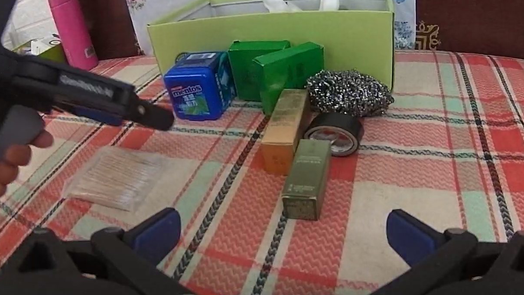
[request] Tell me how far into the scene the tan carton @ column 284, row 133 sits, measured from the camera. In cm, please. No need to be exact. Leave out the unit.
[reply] 24
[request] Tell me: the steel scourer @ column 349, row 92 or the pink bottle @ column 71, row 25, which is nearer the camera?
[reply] steel scourer
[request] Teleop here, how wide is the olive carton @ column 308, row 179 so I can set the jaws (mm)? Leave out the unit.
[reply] 26
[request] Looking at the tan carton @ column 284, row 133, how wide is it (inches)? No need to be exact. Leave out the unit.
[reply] 1
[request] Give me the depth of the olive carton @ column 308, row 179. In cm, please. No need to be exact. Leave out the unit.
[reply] 21
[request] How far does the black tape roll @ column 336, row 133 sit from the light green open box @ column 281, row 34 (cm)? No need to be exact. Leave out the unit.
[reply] 12
